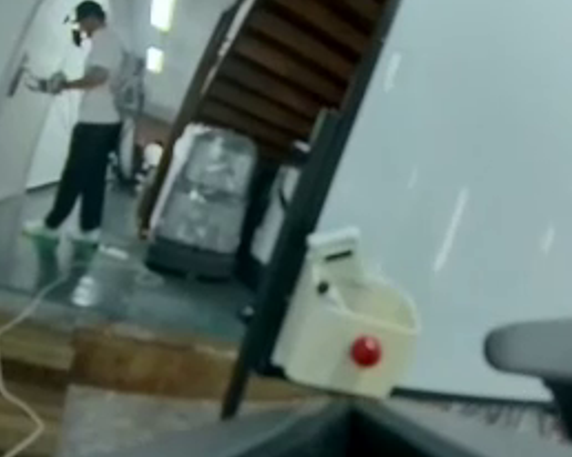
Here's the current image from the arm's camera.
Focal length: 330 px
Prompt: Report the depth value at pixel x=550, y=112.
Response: 41.4 centimetres.

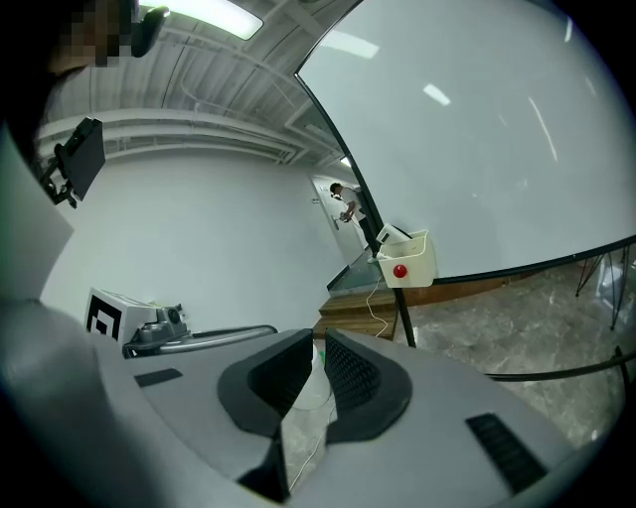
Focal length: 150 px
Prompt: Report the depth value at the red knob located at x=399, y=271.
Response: 30.8 centimetres.

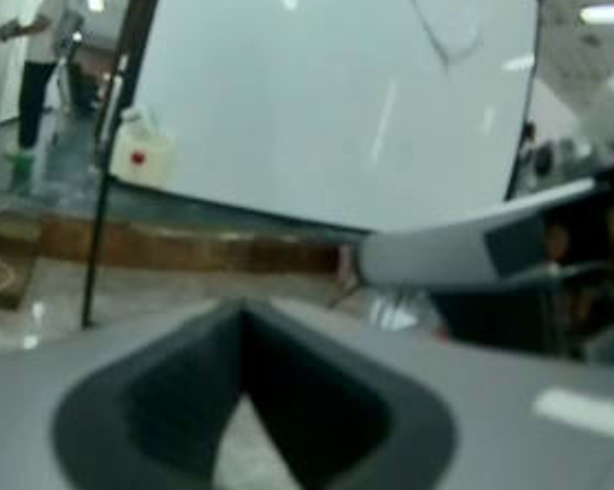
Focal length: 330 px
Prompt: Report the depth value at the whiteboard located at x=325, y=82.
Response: 75.2 centimetres.

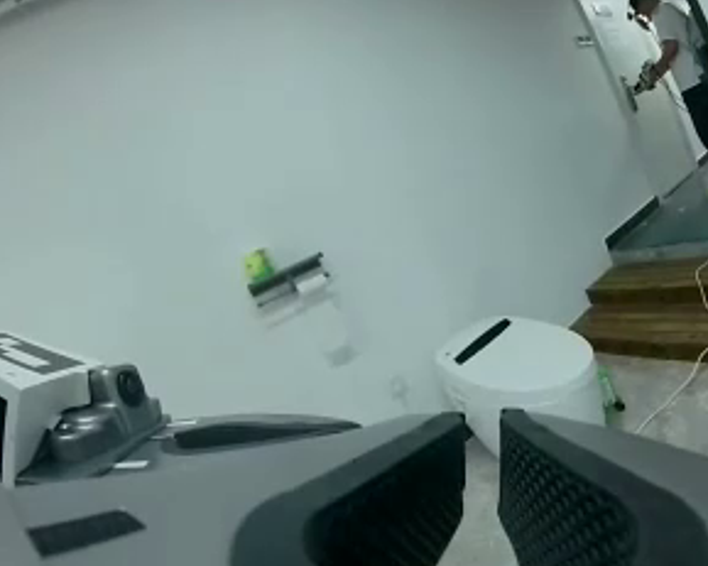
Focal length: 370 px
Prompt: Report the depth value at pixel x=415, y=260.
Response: 159.3 centimetres.

